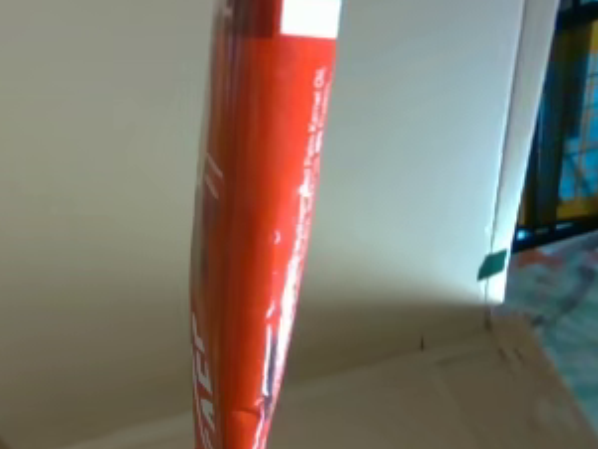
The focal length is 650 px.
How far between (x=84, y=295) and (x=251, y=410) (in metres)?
0.701

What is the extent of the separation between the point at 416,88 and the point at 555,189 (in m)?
2.564

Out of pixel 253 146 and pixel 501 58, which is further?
pixel 501 58

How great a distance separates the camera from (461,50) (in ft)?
2.118

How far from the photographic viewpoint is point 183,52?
0.558 m

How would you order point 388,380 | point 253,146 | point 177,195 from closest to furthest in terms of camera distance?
point 253,146 < point 177,195 < point 388,380

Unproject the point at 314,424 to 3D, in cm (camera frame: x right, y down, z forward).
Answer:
(2.1, 28.3, 90.7)

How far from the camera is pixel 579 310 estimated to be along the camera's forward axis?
8.952 feet

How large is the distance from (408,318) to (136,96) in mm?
537

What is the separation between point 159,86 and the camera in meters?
0.574

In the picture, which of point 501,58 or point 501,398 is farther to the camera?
point 501,398

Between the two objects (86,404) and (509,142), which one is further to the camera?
(86,404)

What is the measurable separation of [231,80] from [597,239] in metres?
3.177

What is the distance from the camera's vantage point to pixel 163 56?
55.6 cm

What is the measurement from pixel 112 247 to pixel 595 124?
101.16 inches

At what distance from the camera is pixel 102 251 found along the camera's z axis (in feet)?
2.265

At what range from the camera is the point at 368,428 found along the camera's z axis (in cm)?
89.2

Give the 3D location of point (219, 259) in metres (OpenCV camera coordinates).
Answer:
(-0.009, 0.004, 0.073)

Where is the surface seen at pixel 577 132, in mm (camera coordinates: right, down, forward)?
(1143, -379, 2813)

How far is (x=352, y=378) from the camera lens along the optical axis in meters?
0.949

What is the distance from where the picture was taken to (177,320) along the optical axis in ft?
2.621

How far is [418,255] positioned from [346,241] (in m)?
0.111

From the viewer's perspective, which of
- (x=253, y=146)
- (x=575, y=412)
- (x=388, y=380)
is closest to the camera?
(x=253, y=146)
